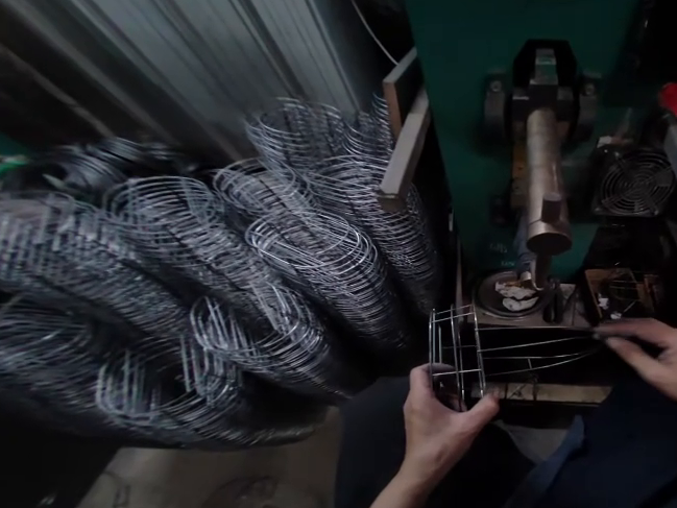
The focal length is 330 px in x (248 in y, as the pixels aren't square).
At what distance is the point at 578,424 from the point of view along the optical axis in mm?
589

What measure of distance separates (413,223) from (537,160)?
38.4cm

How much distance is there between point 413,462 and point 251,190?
2.397ft

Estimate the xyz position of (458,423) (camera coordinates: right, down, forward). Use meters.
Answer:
(0.097, 0.213, 0.285)

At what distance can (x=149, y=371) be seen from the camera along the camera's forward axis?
802 mm

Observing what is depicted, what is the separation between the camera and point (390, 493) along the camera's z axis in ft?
0.931

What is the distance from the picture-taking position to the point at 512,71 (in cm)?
43.5

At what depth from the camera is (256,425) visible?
2.766ft

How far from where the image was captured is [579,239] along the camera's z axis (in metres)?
0.676

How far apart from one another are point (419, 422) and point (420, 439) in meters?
0.019

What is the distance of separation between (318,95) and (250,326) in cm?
97.9

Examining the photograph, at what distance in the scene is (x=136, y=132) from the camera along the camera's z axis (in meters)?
1.715

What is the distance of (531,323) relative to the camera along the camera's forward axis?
75.1 centimetres

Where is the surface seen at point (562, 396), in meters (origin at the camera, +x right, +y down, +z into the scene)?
(0.503, 0.471, 0.646)

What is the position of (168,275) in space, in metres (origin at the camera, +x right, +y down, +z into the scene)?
(-0.297, 0.063, 0.892)

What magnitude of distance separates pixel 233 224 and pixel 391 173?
39.0 centimetres

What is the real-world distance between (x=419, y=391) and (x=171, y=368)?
0.659 m

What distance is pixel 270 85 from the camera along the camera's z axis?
4.472ft
